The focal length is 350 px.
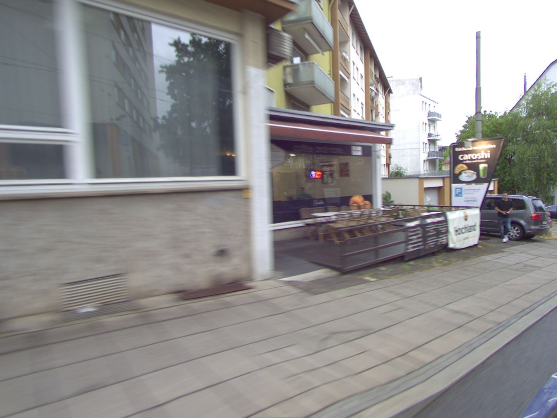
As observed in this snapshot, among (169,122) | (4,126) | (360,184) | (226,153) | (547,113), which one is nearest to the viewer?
(4,126)

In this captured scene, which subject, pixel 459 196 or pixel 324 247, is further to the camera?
pixel 459 196

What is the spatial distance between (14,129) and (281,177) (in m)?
11.8

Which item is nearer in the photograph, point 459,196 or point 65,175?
point 65,175

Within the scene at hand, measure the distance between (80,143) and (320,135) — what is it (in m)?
5.62

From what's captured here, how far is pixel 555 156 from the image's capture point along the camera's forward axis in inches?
1208

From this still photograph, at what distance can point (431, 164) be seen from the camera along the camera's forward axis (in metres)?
63.6

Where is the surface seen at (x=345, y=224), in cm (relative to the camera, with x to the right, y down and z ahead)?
(185, 40, 953)

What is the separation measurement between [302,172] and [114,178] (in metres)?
11.0

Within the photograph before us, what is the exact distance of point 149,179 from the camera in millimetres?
5055

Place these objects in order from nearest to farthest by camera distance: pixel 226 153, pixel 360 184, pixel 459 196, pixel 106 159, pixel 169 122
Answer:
pixel 106 159, pixel 169 122, pixel 226 153, pixel 459 196, pixel 360 184

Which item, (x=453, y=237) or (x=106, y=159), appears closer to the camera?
(x=106, y=159)

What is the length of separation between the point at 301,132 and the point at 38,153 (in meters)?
5.42

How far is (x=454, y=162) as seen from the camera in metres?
10.8

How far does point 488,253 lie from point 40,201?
33.1 ft

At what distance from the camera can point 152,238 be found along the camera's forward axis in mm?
4749

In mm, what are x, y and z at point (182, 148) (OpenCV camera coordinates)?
(-1496, -920, 5447)

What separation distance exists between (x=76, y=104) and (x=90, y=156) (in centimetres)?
65

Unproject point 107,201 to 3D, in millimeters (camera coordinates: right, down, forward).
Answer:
(-2149, -89, 4398)

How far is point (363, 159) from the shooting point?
1248 centimetres

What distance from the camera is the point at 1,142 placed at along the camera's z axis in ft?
12.6

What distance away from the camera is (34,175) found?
170 inches

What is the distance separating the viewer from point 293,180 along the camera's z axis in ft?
50.0
